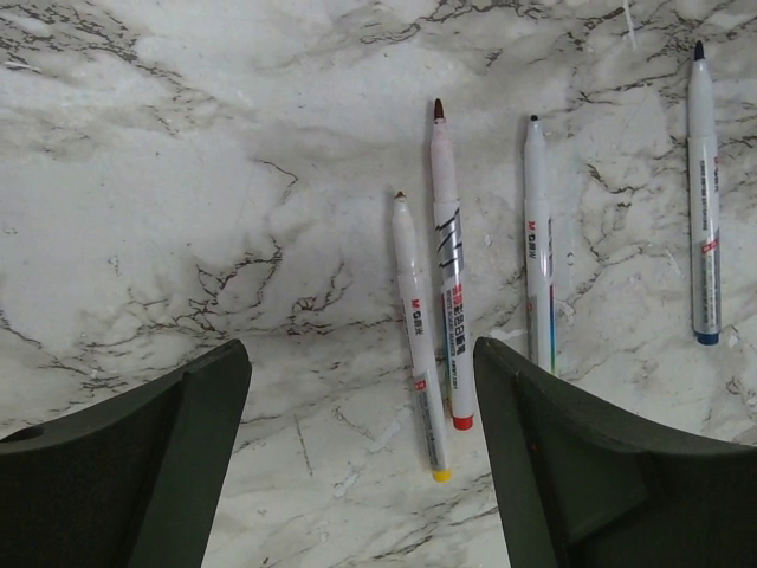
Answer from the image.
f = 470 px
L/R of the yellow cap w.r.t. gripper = right
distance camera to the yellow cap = 20.7 centimeters
